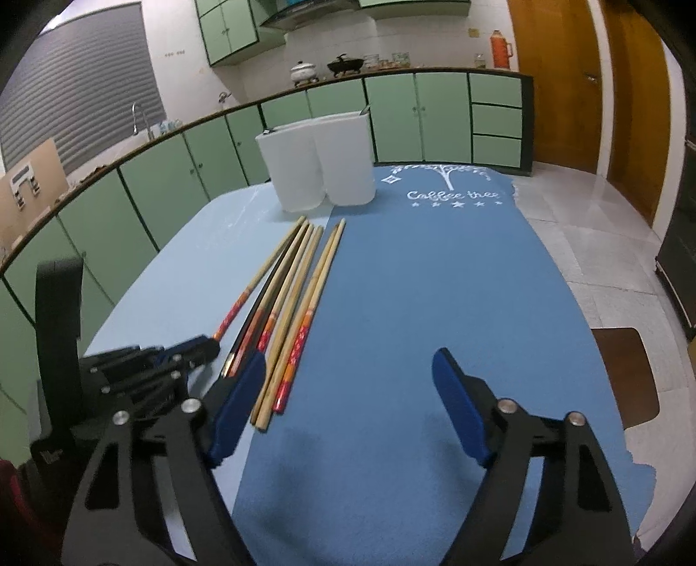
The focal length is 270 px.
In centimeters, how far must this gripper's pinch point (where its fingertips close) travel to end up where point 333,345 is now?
6.4

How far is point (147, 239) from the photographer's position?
120.9 cm

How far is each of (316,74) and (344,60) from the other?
0.347m

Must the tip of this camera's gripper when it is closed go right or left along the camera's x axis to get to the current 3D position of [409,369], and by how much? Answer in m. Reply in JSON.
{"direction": "right", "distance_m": 0.039}

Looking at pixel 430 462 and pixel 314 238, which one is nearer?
pixel 430 462

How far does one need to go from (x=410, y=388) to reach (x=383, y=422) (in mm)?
28

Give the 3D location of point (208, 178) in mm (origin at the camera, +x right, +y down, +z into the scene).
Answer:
(-946, -719, 1522)

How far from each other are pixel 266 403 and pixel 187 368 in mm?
66

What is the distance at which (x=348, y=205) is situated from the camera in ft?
1.180

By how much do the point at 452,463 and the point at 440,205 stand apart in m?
0.291

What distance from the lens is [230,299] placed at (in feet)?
0.832

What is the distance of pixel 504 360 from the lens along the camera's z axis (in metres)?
0.153

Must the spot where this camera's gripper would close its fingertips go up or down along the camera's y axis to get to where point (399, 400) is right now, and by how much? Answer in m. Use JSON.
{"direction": "down", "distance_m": 0.034}

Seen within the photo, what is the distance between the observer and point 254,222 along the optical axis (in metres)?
0.382

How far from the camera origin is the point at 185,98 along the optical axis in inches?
63.07

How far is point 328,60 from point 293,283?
259.5 centimetres

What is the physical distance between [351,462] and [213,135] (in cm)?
201.7

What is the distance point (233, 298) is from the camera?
0.254m

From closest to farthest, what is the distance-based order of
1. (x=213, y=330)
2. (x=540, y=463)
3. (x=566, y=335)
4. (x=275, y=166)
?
1. (x=540, y=463)
2. (x=566, y=335)
3. (x=213, y=330)
4. (x=275, y=166)

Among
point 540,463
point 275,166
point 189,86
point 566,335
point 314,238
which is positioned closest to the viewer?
point 540,463

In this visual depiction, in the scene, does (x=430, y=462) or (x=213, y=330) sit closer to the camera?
(x=430, y=462)

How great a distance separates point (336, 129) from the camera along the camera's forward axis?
28.4 cm

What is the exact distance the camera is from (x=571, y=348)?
0.467ft

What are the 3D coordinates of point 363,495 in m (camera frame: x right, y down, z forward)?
(0.008, 0.112, 0.110)

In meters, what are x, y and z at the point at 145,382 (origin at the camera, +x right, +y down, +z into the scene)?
(-0.123, 0.059, 0.118)

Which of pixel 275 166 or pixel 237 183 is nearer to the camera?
pixel 275 166

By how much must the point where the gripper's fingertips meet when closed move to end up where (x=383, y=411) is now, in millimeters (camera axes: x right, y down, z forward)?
(20, 40, 18)
